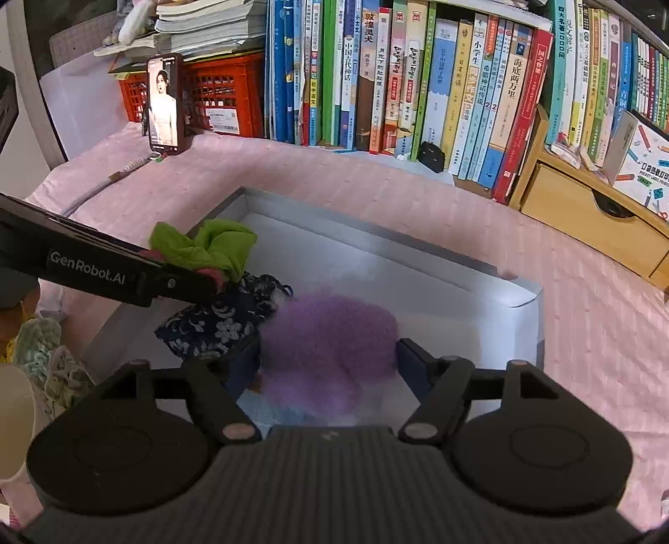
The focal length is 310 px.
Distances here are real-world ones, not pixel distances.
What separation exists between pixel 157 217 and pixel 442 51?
15.72 inches

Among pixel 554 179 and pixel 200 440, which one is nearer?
pixel 200 440

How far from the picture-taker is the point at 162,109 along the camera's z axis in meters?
0.393

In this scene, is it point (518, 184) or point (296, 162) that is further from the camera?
point (296, 162)

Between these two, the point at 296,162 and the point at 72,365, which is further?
the point at 296,162

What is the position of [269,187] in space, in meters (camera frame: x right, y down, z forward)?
(-0.072, -0.093, 0.358)

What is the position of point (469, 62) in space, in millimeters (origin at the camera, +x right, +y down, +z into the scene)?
(168, -246, 290)

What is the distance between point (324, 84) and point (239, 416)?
0.425 metres

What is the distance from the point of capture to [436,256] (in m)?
0.253

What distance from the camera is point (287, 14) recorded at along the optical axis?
0.299m

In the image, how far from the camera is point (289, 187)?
1.174ft

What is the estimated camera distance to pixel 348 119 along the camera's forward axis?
1.329 feet

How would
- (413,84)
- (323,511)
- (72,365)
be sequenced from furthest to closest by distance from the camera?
(413,84), (72,365), (323,511)

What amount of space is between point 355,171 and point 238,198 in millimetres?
161

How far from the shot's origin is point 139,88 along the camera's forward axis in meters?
0.463

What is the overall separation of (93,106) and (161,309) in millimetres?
548

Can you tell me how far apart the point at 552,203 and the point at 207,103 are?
52.1 cm

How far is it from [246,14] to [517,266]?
1.432ft

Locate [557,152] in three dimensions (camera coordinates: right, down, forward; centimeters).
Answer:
(26.7, -13.5, 27.7)

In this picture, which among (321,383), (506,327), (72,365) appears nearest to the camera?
(321,383)

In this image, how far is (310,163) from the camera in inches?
15.65

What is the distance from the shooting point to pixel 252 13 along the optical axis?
29.2 cm

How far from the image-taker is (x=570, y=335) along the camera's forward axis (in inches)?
8.86
